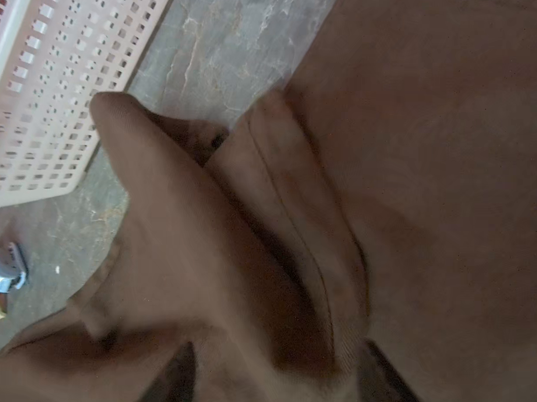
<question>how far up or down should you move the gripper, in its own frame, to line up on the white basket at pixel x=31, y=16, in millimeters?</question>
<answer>Move the gripper 96 mm up.</answer>
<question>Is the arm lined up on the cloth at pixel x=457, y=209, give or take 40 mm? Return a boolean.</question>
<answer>false</answer>
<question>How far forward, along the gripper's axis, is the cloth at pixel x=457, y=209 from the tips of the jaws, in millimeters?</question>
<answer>58 mm forward.</answer>
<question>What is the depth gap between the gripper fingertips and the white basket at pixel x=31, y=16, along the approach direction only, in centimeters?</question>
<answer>13.4 cm ahead.</answer>
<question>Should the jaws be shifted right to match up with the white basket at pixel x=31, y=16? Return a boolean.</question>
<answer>false</answer>
